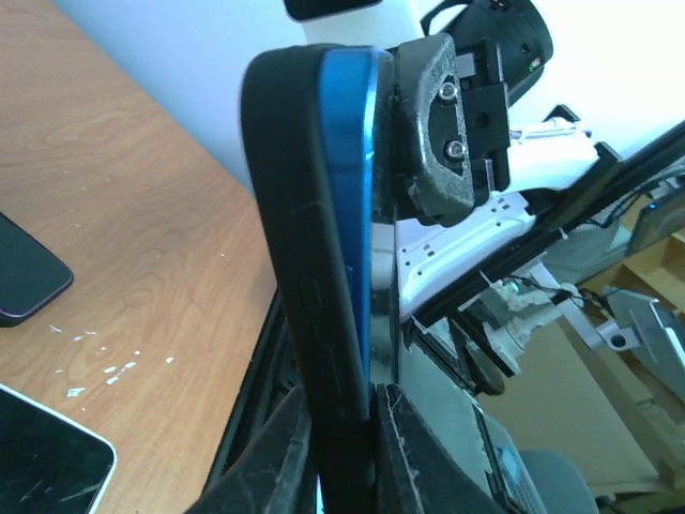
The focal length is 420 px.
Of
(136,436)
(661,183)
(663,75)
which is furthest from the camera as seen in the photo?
(663,75)

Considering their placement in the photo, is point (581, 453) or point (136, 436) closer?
point (136, 436)

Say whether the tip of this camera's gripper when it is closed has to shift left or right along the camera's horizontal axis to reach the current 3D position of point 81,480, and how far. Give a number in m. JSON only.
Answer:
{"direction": "left", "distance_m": 0.166}

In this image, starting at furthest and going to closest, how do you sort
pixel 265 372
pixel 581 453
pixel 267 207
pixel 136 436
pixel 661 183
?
1. pixel 581 453
2. pixel 661 183
3. pixel 265 372
4. pixel 136 436
5. pixel 267 207

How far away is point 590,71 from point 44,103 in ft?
2.617

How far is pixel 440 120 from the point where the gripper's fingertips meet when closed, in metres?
0.109

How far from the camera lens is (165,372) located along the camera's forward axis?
379 mm

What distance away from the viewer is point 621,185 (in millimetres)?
694

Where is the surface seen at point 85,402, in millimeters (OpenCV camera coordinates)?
(-188, 107, 307)

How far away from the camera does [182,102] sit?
29.12 inches

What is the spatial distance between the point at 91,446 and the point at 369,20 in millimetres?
308

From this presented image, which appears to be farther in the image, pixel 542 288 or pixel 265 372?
pixel 542 288

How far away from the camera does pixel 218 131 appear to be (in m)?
0.758

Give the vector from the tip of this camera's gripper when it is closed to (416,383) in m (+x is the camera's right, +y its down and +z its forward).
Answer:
(0.145, 0.202, 0.694)

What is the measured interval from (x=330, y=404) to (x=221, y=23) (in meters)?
0.765

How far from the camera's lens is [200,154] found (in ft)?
2.325

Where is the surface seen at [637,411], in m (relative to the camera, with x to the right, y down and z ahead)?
(2.002, 1.029, 2.778)

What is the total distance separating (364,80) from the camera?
65mm

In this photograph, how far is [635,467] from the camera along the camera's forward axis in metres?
2.545

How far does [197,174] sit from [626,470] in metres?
3.110

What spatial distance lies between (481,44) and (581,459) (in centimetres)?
320.9

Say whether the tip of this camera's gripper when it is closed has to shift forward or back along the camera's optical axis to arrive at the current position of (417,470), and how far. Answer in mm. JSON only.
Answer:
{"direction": "back", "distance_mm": 38}

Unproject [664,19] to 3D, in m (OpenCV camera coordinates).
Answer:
(0.507, -0.372, 0.649)

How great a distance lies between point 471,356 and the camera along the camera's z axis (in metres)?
1.358

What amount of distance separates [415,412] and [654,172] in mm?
811

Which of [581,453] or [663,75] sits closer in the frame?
[663,75]

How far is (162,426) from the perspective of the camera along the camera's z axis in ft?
1.125
